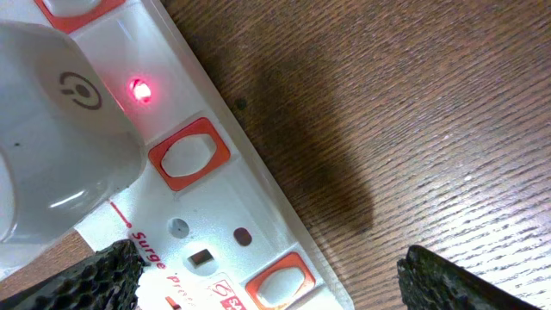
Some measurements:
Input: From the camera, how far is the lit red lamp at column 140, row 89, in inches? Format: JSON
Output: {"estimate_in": 3.2}
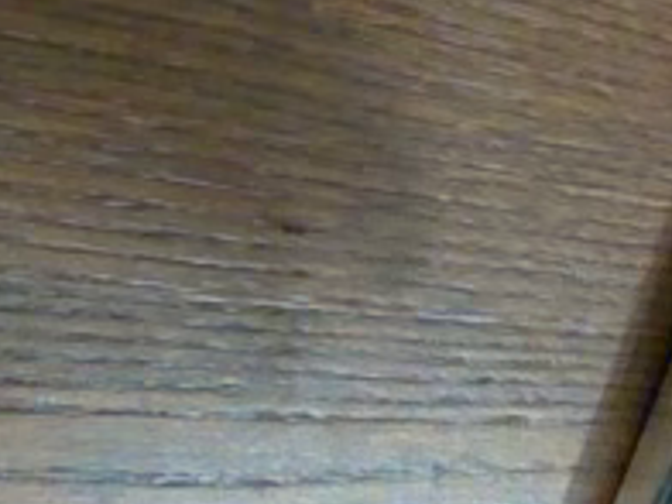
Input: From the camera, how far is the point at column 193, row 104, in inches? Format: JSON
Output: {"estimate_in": 3.9}
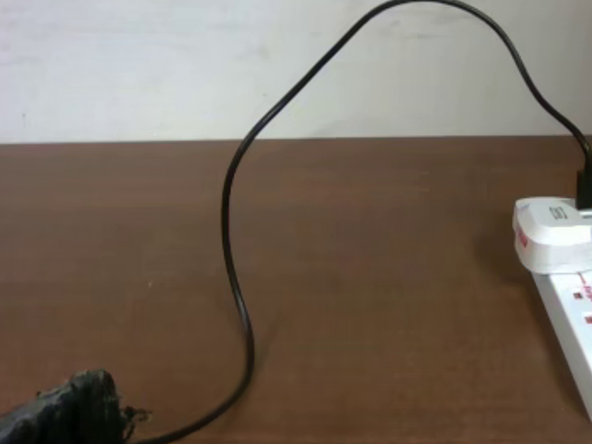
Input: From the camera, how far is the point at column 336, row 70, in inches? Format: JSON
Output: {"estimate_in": 22.9}
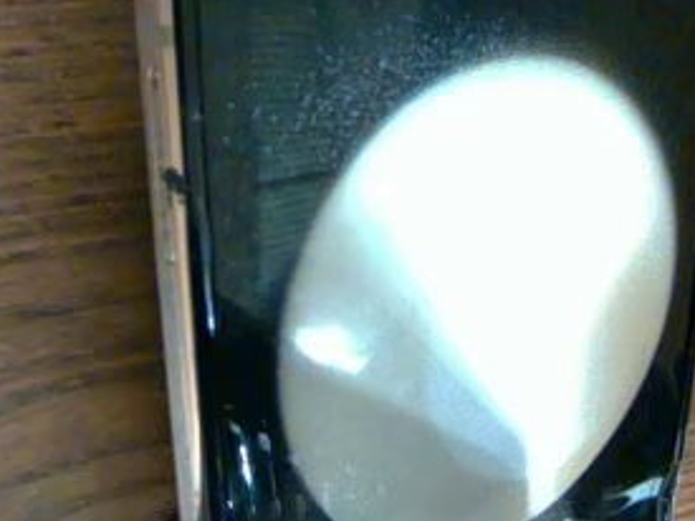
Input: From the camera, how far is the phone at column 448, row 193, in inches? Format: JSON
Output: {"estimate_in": 3.2}
